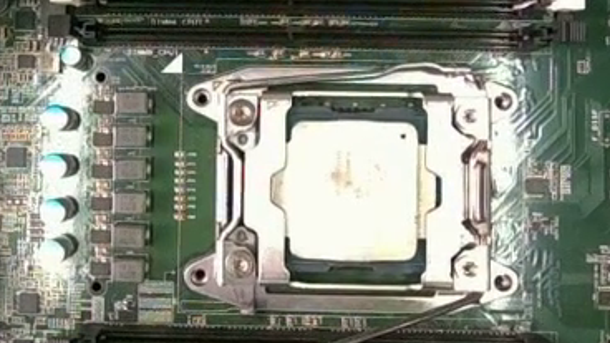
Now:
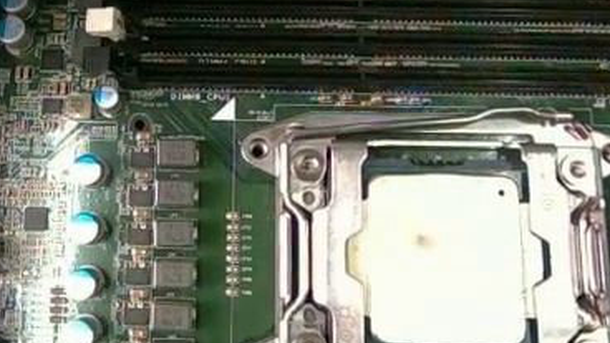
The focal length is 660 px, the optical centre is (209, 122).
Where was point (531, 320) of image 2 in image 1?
[422, 240]
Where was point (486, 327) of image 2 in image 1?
[385, 245]
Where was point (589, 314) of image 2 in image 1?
[471, 235]
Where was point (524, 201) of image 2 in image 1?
[423, 143]
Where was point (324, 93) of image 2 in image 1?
[259, 49]
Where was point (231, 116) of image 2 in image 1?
[178, 70]
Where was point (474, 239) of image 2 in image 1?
[379, 174]
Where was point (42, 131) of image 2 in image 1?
[18, 83]
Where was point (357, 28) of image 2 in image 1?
out of view
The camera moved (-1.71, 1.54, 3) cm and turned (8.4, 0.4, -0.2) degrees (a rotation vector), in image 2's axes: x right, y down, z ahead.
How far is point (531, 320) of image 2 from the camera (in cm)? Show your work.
Same point in image 1: (422, 240)
Lens distortion: small
Corrected for the turn = (422, 240) rotated by (-8.4, -0.4, 0.2) degrees = (424, 344)
Disparity in x = 424 - 531 = -107 px
Pixels from centre = 424 - 209 = 215 px
Depth = (focal length · move right - pixels from centre · move ahead) / disparity = (660 · (-1.71) - 215 · 3) / (-107) = (-1128.6 - 645) / (-107) = -1773.6 / (-107) = 16.6 cm
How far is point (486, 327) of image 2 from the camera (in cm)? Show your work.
Same point in image 1: (385, 245)
Lens distortion: small
Corrected for the turn = (385, 245) rotated by (-8.4, -0.4, 0.2) degrees = (386, 349)
Disparity in x = 386 - 486 = -100 px
Pixels from centre = 386 - 209 = 177 px
Depth = (focal length · move right - pixels from centre · move ahead) / disparity = (660 · (-1.71) - 177 · 3) / (-100) = (-1128.6 - 531) / (-100) = -1659.6 / (-100) = 16.6 cm
